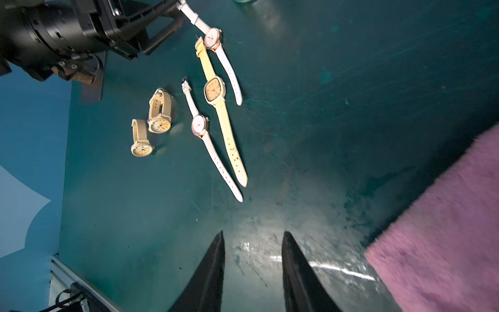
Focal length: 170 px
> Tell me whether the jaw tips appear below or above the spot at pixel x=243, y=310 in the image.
above
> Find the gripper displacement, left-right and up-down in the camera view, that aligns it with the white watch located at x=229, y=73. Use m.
0.030 left; 0.064 up
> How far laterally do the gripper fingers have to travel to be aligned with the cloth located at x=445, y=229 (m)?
0.125 right
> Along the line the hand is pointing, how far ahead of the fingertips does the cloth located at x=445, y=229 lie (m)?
0.016
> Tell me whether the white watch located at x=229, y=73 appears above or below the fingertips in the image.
above
